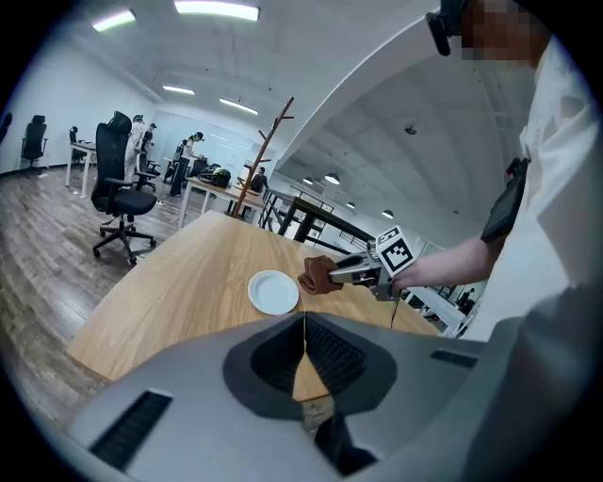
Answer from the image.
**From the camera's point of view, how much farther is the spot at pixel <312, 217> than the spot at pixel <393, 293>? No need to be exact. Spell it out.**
Twenty-nine inches

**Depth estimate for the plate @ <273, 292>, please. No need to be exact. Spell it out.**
Fourteen inches

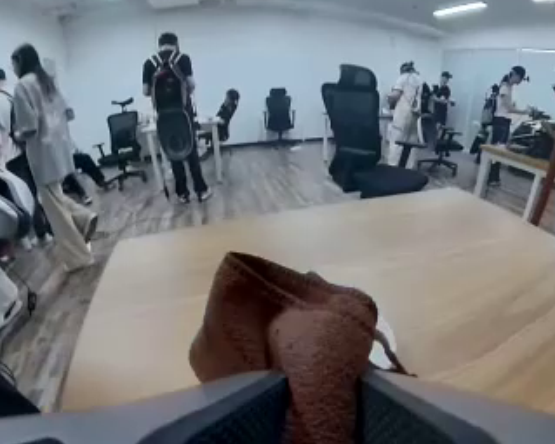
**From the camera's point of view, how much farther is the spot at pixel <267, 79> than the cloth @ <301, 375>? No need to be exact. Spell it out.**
One hundred eighty-nine inches

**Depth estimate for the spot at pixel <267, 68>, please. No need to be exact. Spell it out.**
One hundred eighty-nine inches

